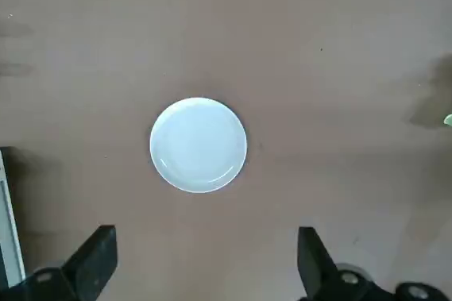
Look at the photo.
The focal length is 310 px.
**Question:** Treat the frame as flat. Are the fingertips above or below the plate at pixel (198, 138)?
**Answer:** below

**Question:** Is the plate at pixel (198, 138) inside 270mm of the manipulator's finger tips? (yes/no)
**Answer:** no

